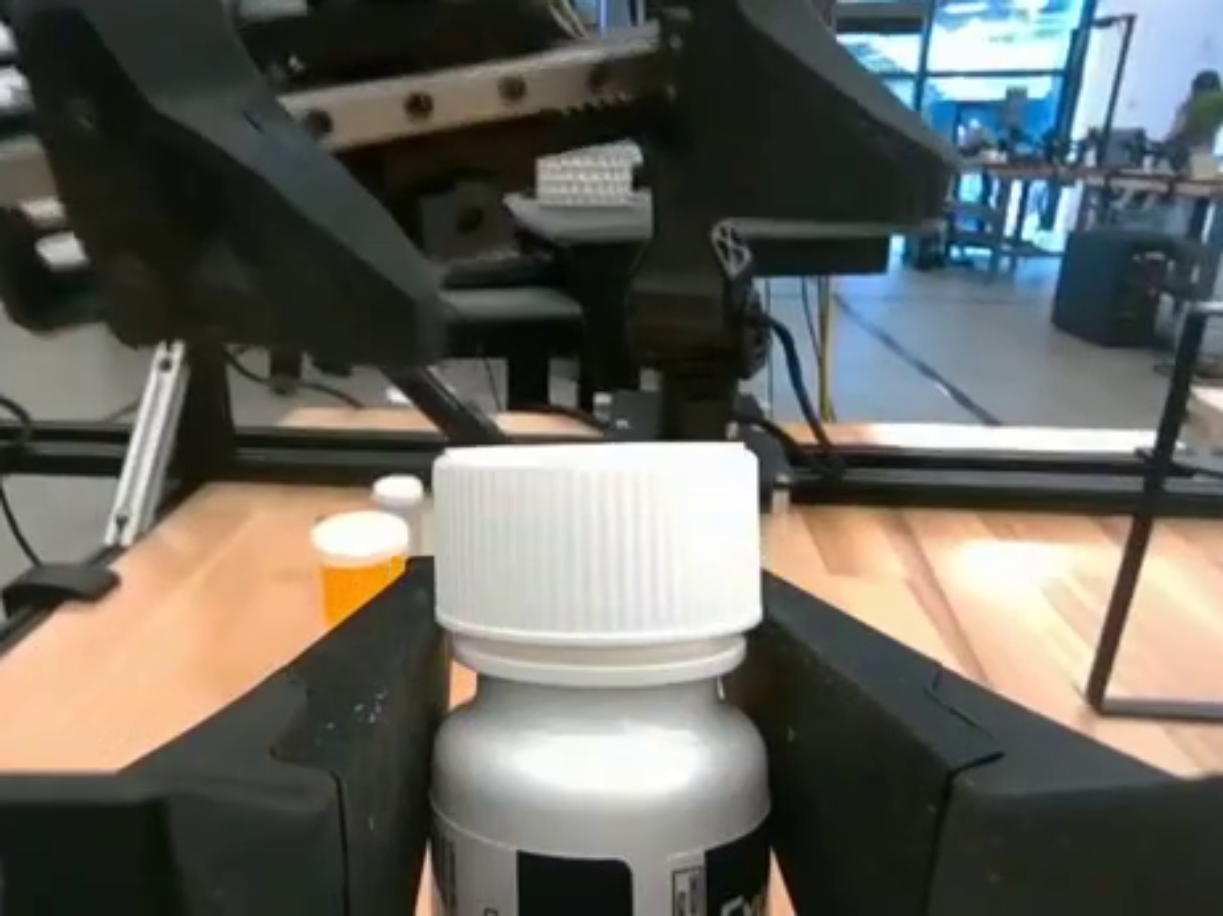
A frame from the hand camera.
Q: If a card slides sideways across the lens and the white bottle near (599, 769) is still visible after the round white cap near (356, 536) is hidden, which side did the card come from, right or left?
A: left
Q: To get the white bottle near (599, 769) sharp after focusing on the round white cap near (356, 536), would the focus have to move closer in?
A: yes
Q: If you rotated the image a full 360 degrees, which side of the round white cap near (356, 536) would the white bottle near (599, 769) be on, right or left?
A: right
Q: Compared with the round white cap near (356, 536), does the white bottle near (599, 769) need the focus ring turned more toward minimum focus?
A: yes
